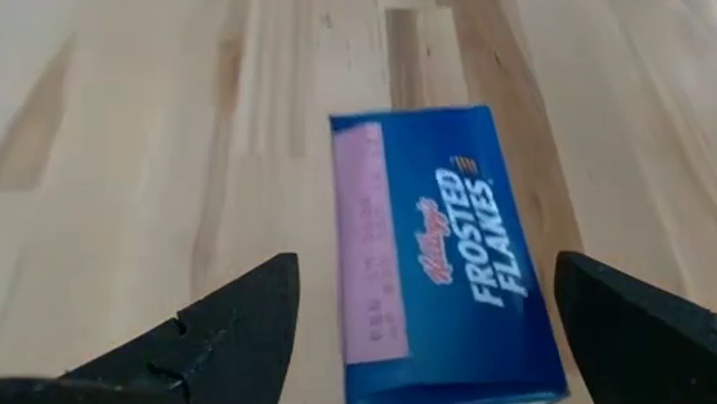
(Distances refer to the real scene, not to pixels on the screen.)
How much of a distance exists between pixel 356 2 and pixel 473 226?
0.850 feet

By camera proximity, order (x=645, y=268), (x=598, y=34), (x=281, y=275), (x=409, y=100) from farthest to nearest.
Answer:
(x=598, y=34)
(x=409, y=100)
(x=645, y=268)
(x=281, y=275)

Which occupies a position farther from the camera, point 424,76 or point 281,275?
point 424,76

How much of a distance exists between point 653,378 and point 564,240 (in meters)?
0.177

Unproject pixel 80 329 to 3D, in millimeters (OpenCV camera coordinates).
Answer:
(-121, 55, 224)

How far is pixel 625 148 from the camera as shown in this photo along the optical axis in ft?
0.868

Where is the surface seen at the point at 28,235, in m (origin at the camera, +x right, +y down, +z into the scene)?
(-0.158, 0.016, 0.247)

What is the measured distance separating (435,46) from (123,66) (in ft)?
0.616

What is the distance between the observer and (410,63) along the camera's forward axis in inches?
11.70

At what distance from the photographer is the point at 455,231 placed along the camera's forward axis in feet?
0.346

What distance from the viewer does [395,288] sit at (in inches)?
3.98

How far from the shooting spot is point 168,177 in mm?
261

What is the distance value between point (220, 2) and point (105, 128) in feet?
0.373

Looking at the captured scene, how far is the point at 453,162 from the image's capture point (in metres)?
0.114

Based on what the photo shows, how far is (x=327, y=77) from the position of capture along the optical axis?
293 millimetres

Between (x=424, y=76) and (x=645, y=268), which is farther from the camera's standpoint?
(x=424, y=76)

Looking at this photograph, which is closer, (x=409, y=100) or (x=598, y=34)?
(x=409, y=100)

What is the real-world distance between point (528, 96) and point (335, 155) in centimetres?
20.1

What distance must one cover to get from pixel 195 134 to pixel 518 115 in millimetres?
179

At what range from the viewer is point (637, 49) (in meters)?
0.301

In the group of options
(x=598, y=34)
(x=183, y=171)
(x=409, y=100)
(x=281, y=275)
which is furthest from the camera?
(x=598, y=34)

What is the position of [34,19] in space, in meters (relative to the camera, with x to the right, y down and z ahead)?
(-0.205, -0.116, 0.321)

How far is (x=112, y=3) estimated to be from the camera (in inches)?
12.87
